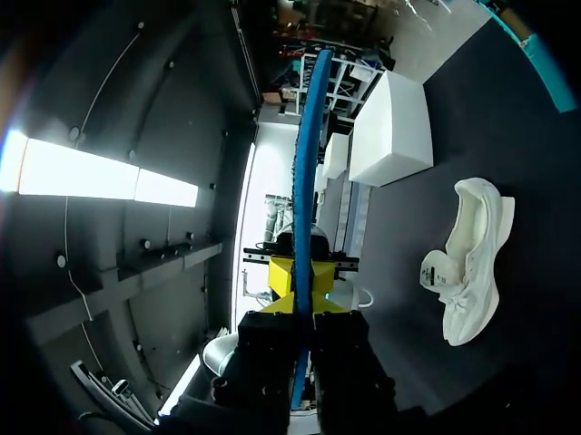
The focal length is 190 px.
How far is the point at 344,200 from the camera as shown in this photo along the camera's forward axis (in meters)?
1.40

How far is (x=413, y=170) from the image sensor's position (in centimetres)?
48.6

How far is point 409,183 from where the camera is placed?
53.6cm

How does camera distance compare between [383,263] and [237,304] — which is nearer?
[383,263]

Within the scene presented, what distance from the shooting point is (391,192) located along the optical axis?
0.66 meters

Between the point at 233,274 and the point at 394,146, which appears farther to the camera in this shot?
the point at 233,274

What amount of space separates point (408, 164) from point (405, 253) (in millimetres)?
264

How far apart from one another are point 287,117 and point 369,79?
2.66 m

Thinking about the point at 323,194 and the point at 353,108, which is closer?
the point at 323,194

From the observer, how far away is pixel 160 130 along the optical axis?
206.8 centimetres

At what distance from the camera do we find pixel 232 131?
465.5 centimetres

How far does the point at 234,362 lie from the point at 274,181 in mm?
4912

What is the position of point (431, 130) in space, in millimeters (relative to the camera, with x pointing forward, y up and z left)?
(409, 264, -364)

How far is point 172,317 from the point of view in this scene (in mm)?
2893

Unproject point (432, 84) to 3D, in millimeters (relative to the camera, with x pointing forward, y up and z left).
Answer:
(363, 422, -390)

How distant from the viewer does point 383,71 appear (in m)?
2.22

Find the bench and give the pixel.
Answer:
[517,154]

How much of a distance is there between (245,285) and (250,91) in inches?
176.04
